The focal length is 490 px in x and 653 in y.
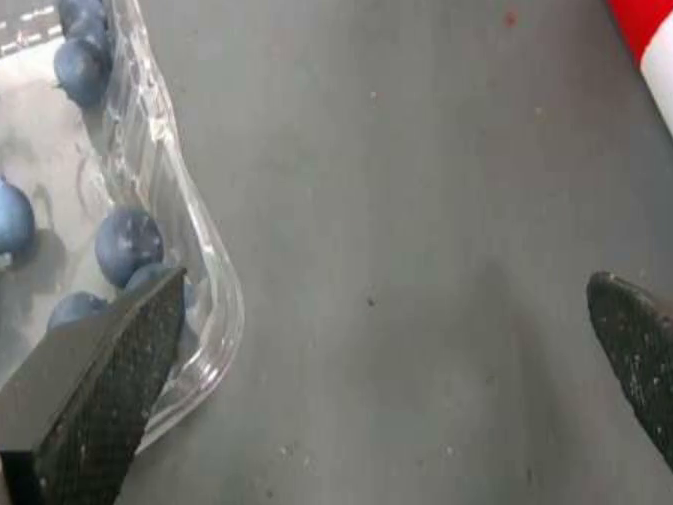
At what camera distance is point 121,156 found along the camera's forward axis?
19.0 cm

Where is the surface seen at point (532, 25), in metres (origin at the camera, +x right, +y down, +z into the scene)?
(0.092, -0.080, 0.225)

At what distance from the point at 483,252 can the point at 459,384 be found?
0.128 feet

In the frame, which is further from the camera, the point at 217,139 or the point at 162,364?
the point at 217,139

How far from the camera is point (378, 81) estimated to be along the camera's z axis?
208mm

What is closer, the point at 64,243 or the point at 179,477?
the point at 179,477

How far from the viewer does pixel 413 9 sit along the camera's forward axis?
0.769 feet

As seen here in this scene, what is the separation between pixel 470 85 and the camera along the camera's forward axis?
0.205 m

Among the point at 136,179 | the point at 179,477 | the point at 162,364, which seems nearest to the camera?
the point at 162,364

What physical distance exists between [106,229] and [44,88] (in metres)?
0.095

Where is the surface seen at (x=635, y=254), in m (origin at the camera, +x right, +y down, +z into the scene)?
(0.101, 0.001, 0.159)

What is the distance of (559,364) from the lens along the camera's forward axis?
0.141m

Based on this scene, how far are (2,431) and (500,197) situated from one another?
153mm

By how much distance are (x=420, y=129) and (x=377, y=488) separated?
109mm

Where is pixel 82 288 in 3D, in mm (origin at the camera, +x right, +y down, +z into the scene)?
(-85, 9, 161)

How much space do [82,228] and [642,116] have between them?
21.9 centimetres

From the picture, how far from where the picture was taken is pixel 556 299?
152 mm

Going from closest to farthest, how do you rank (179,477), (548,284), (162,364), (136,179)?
(162,364), (179,477), (548,284), (136,179)

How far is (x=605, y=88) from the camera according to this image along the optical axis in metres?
0.201

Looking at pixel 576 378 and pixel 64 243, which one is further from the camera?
pixel 64 243

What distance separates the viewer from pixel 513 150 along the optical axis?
0.607ft

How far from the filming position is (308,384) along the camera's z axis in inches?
5.56

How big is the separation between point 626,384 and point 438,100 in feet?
0.397
